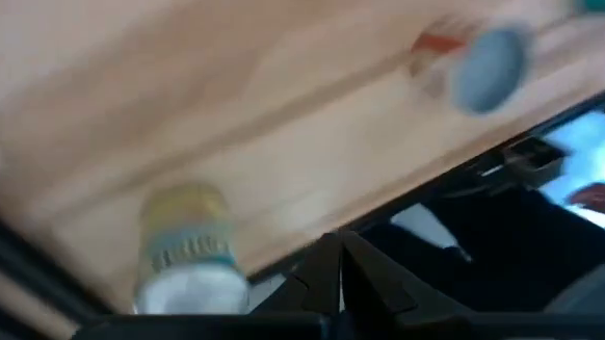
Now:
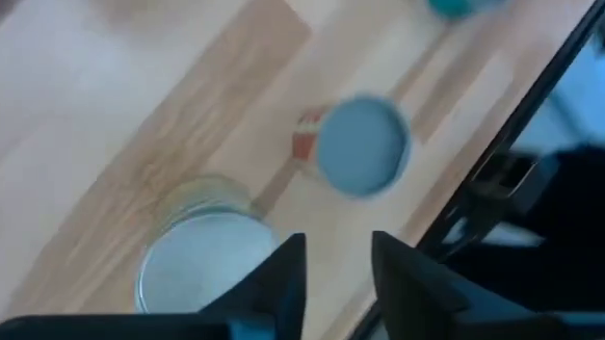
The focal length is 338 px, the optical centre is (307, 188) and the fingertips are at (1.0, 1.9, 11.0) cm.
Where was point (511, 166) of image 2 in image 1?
[545, 151]
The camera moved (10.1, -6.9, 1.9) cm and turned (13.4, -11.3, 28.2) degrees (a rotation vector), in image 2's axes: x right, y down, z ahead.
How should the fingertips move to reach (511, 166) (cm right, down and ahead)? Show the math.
In image 1: (545, 151)
Lens distortion: small
Without the rotation = (545, 151) rotated by (-13.4, 11.3, -28.2) degrees = (611, 88)
Disparity in x = 611 − 511 = 100 px
Pixels from centre = 611 − 307 = 304 px
Depth = (focal length × move right − pixels from centre × move ahead) ÷ disparity = (338 × 10.1 − 304 × 1.9) ÷ 100 = (3413.8 − 577.6) ÷ 100 = 2836.2 ÷ 100 = 28.4 cm
Right of the camera ≈ 17.4 cm
Down from the camera ≈ -1.8 cm
From the fingertips = (right, down, depth) − fingertips = (17.4, -1.8, 28.4) − (1.0, 1.9, 11.0) = (16.4, -3.7, 17.4) cm
Between the fingers? no
